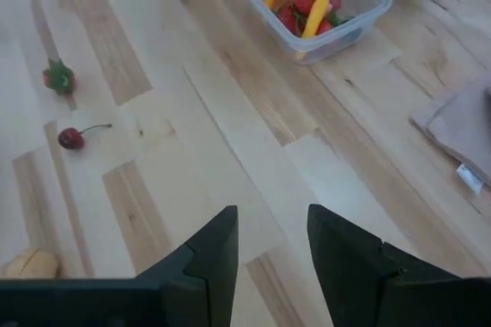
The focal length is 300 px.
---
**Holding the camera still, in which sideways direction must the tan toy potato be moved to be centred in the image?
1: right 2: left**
1: right

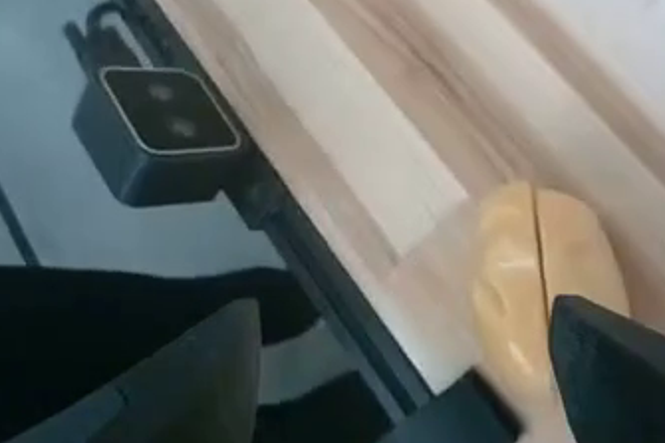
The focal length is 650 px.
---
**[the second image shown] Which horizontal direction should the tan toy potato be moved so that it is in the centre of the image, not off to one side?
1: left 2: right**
1: left

